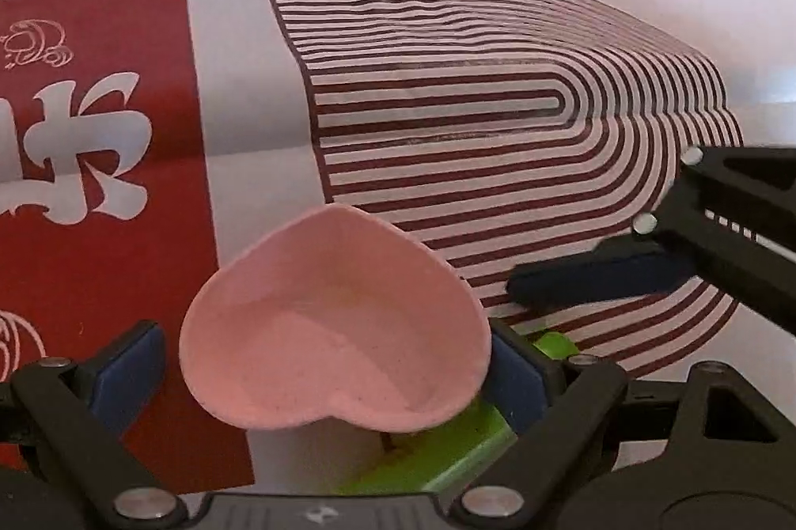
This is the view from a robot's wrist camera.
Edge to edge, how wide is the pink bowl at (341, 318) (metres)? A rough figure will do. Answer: 0.07 m.
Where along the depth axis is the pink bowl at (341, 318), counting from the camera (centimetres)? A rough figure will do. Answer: 15 cm.
